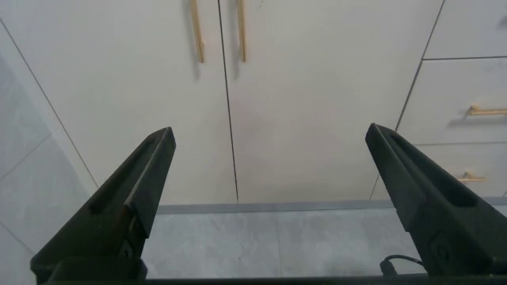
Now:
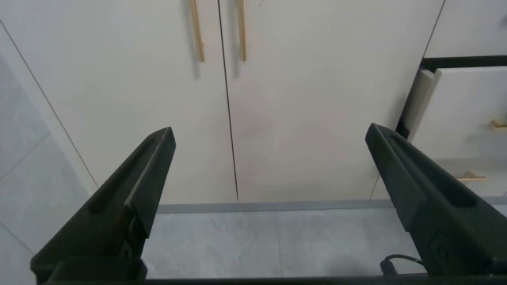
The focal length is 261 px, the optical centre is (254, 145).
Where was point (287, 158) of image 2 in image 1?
[287, 159]
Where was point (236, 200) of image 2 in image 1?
[236, 201]
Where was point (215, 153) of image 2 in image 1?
[215, 153]
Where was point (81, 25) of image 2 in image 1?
[82, 26]
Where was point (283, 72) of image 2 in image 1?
[283, 73]
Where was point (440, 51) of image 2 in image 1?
[440, 52]
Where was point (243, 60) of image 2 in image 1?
[243, 61]
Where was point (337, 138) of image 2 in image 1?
[336, 139]
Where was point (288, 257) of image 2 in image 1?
[288, 258]
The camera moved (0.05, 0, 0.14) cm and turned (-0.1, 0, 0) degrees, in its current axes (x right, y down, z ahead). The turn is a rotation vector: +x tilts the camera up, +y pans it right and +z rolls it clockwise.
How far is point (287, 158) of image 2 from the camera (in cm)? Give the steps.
Same point in image 1: (287, 159)
Lens distortion: small
Corrected for the turn = (287, 159) rotated by (0.1, 0, 0) degrees = (287, 159)
Parallax in y = 159 - 158 = 1 px, too small to triangulate
Estimated depth ≈ 69.8 cm
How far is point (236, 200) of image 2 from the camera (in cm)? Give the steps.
Same point in image 1: (236, 201)
Lens distortion: small
Corrected for the turn = (236, 201) rotated by (0.1, 0, 0) degrees = (236, 201)
Parallax in y = 201 - 200 = 1 px, too small to triangulate
Estimated depth ≈ 80.0 cm
